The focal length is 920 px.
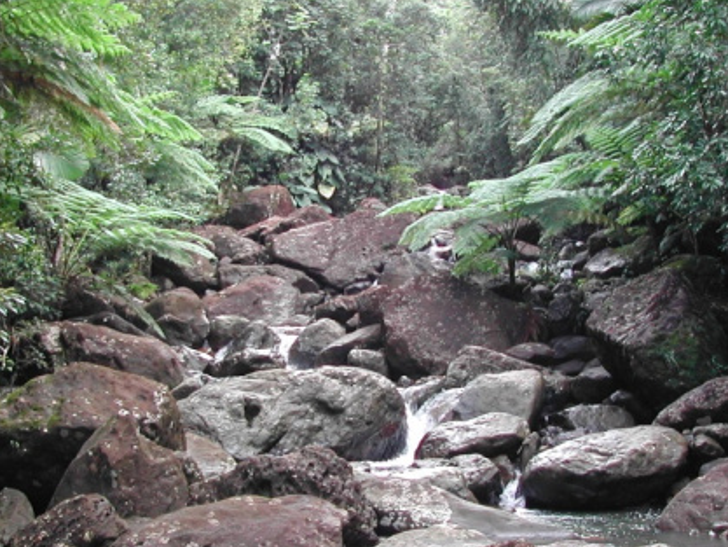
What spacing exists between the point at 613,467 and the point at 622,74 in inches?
191

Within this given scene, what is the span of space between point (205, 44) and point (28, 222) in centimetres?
842

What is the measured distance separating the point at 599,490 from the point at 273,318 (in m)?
9.07

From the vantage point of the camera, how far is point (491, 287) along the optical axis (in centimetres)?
1411

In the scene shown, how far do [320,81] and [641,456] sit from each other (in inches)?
722

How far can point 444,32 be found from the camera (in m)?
29.0

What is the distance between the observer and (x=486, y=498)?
853cm

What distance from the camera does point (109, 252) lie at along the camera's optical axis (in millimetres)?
13710

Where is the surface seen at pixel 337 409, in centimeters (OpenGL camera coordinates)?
(-28, -143, -968)

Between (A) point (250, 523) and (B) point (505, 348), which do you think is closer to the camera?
(A) point (250, 523)

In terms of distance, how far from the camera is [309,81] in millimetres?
23792

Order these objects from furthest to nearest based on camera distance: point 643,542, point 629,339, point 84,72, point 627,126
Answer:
point 627,126
point 629,339
point 84,72
point 643,542

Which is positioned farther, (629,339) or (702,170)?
(629,339)

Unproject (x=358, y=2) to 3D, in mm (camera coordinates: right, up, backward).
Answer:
(-145, 7407, -25473)

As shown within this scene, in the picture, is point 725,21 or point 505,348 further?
point 505,348

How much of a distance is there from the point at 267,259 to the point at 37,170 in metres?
8.72

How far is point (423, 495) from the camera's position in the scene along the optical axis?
7.49m

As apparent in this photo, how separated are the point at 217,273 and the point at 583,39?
836 centimetres

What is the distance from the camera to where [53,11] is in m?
7.92

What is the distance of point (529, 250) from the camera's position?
1755 cm

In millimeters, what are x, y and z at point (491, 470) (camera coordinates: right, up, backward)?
(1202, -1863, -8685)

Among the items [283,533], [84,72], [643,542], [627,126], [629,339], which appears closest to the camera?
[283,533]

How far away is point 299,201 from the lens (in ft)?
76.5
